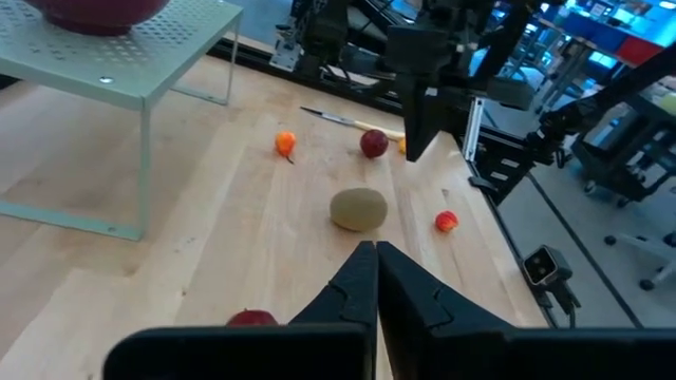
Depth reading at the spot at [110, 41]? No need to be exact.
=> 29 centimetres
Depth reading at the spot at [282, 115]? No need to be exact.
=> 61 centimetres
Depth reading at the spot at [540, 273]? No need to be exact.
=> 46 centimetres
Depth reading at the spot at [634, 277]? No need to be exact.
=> 234 centimetres
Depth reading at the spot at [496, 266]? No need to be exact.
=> 48 centimetres
